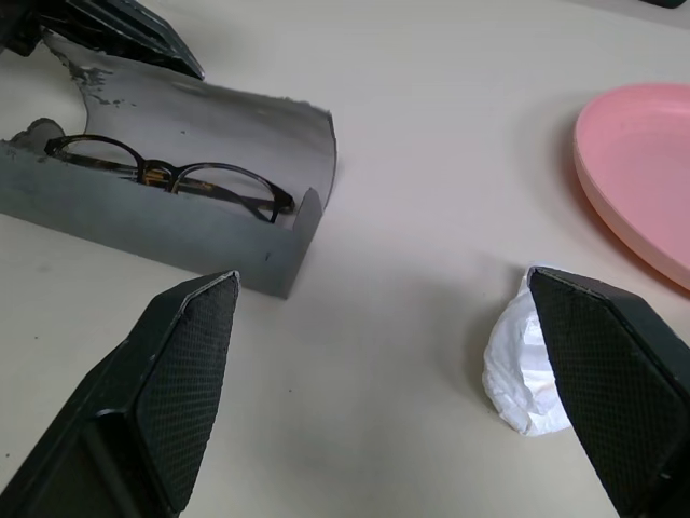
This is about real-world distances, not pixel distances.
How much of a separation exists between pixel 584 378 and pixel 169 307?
76 mm

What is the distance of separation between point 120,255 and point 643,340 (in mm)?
222

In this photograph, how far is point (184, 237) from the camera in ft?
0.672

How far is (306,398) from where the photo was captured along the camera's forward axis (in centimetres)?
17.3

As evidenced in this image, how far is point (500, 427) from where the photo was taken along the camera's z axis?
0.179 meters

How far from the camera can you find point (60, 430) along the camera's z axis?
0.178 ft

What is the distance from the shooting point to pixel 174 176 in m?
0.245

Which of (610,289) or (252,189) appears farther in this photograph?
(252,189)

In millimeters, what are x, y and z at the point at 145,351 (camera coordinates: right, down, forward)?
(-29, 14, 64)

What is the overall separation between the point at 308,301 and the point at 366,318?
0.096ft

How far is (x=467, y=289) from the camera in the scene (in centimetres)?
22.3

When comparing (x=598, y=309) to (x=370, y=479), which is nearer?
(x=598, y=309)

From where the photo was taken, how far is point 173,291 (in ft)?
0.266

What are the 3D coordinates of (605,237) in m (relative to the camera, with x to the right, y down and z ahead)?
(0.159, -0.012, 0.251)

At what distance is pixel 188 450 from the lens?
7.1 cm

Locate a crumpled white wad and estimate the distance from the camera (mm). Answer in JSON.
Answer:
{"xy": [524, 370], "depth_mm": 178}

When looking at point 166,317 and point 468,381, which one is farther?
point 468,381

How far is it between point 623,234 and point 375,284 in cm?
14.0

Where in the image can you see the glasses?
(171,172)
